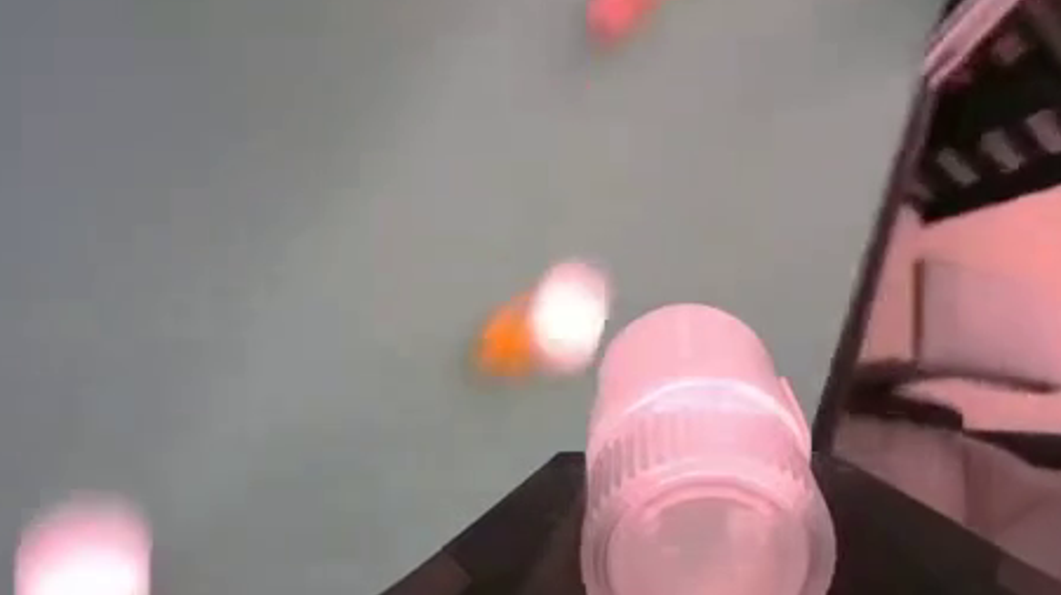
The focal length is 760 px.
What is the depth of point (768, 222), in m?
0.399
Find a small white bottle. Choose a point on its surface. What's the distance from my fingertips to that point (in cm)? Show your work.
Where the fingertips would meet: at (700, 488), depth ≈ 11.0 cm
Small white bottle: at (692, 502), depth ≈ 9.0 cm
Ahead = object depth - fingertip depth = 9.0 - 11.0 = -2.0 cm
Right of the fingertips ≈ -0.3 cm
Down from the fingertips ≈ -0.2 cm
Total distance = sqrt(ahead^2 + right^2 + down^2) = sqrt((-2.0)^2 + (-0.3)^2 + (-0.2)^2) = 2.0 cm
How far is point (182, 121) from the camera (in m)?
0.256
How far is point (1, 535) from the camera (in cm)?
21.7
